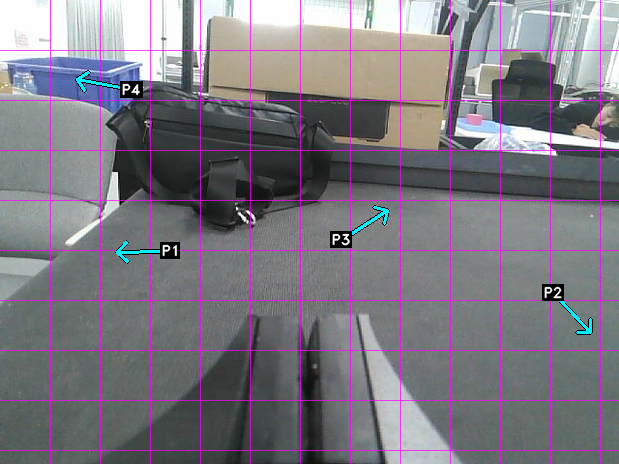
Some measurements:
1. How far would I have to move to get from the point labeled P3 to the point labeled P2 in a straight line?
~36.3 cm.
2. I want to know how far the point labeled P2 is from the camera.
~45.8 cm.
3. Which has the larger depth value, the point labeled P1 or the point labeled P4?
The point labeled P4.
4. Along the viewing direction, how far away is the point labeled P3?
~77.5 cm.
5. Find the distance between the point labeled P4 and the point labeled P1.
~103.6 cm.
